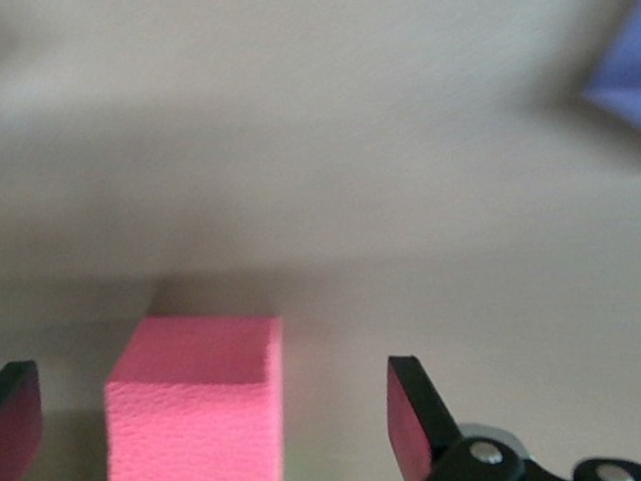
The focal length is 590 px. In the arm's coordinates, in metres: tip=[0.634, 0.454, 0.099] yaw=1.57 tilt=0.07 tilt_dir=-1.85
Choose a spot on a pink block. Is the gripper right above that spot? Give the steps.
Pink block: pixel (194, 391)
Going straight down, the gripper lands at: (242, 268)
Error right in the picture ≈ -0.011 m
Error up in the picture ≈ -0.021 m
Picture right, in the arm's axes = (cos(yaw), sin(yaw)) = (cos(1.57), sin(1.57)) = (0.001, 1.000)
Picture up, in the arm's axes = (-sin(yaw), cos(yaw)) = (-1.000, 0.001)
Move = error right × picture right + error up × picture up = -0.011 × (0.001, 1.000) + (-0.021) × (-1.000, 0.001) = (0.021, -0.011) m
New position = tip + move = (0.634, 0.454) + (0.021, -0.011) = (0.655, 0.443) m
Length of the move = √(0.021² + (-0.011)²) = 0.024 m
Lined up (within 0.02 m)? 0.024 ≥ 0.02, so no
